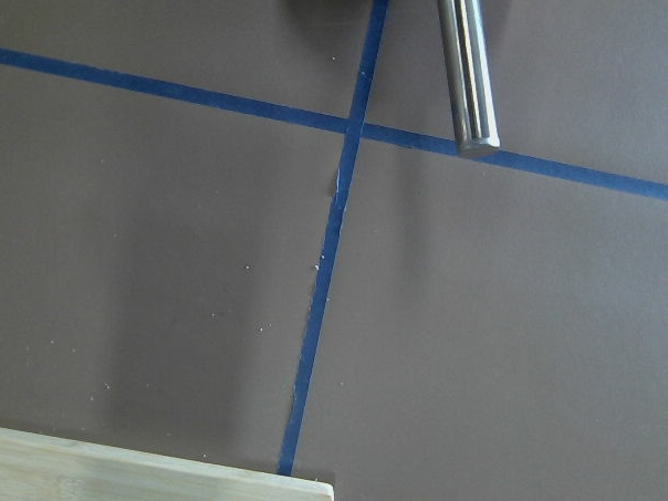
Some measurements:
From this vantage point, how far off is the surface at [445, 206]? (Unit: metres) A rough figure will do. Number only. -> 0.34
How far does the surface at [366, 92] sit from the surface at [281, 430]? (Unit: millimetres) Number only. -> 236
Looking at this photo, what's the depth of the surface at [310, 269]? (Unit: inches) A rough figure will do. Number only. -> 14
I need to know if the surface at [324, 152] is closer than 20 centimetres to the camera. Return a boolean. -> False
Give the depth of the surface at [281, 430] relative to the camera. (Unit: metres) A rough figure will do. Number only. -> 0.35
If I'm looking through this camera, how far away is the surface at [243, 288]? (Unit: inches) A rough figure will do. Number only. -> 14
